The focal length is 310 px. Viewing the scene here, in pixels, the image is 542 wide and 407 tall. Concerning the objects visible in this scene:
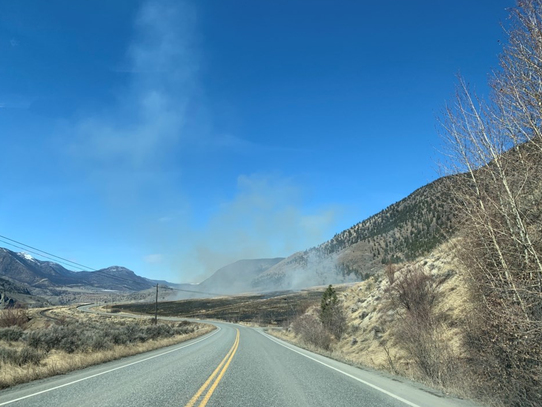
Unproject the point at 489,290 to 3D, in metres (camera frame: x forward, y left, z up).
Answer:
(7.26, -5.03, -2.01)

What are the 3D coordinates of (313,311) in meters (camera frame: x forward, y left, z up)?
(42.43, -5.69, -14.59)

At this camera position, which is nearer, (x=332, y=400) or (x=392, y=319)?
(x=332, y=400)

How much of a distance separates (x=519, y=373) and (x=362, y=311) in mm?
25029

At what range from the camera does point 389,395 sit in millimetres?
7639

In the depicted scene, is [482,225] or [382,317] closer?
[482,225]

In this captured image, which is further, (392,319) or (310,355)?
(392,319)

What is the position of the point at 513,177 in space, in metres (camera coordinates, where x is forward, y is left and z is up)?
(6.80, -5.24, 0.57)

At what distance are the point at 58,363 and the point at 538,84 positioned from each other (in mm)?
18507

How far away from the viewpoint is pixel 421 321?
13.6m

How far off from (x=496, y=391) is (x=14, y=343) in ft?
95.5

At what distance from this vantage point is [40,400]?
7.29m

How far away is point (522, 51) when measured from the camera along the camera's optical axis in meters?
6.28

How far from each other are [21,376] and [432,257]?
26480 mm

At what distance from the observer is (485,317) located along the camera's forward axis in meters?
7.11

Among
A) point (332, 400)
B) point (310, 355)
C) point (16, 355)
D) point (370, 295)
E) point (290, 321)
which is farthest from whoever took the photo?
point (290, 321)

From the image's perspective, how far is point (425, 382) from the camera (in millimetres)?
9781

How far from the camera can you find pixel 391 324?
2245cm

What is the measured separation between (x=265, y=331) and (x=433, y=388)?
159 ft

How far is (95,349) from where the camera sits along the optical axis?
19.0 metres

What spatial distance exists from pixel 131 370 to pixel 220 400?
6683mm

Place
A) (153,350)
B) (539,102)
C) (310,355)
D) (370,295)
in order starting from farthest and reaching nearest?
1. (370,295)
2. (153,350)
3. (310,355)
4. (539,102)

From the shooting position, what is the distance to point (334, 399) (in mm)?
7164
